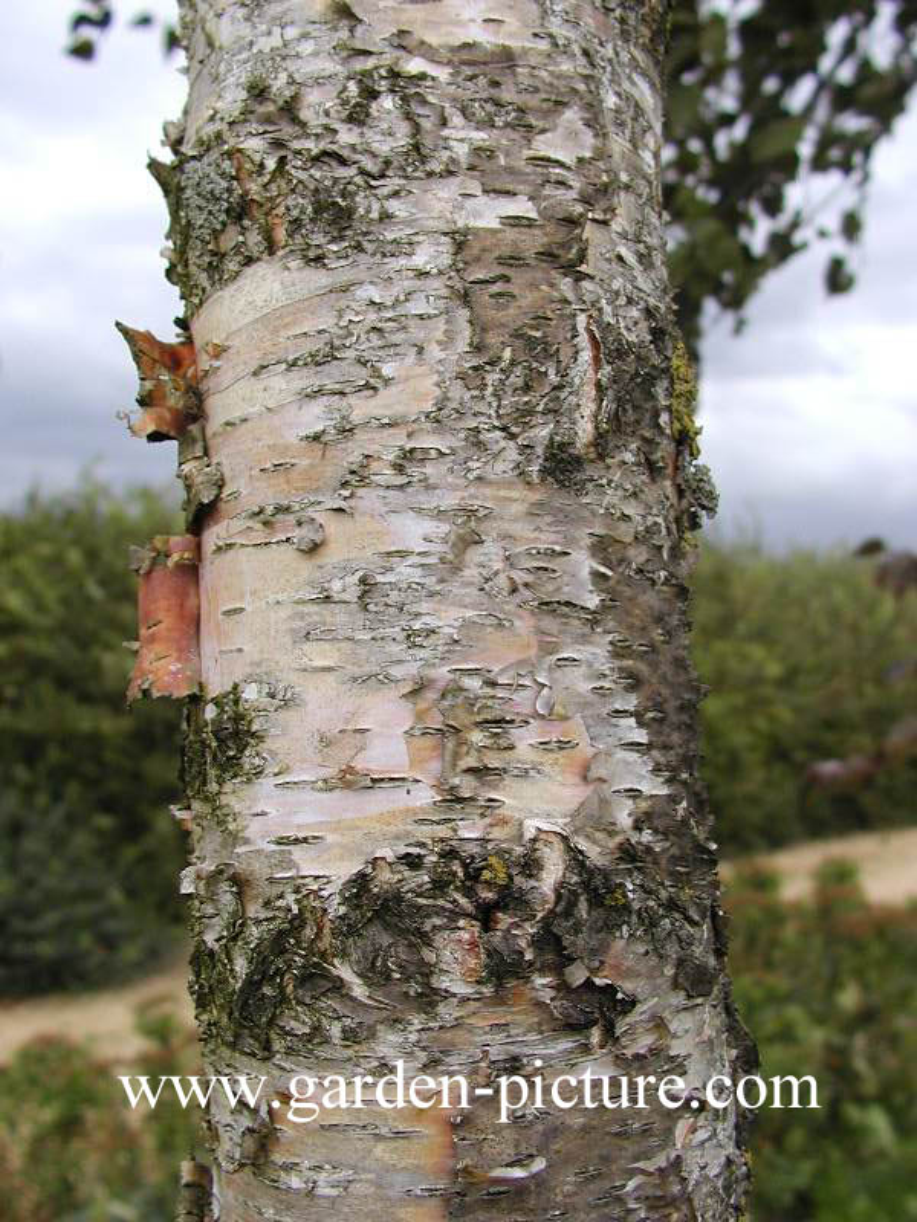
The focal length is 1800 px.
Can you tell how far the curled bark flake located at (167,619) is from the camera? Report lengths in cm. 69.3
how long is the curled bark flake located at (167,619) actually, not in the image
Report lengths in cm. 6.2
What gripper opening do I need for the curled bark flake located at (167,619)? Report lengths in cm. 2.3
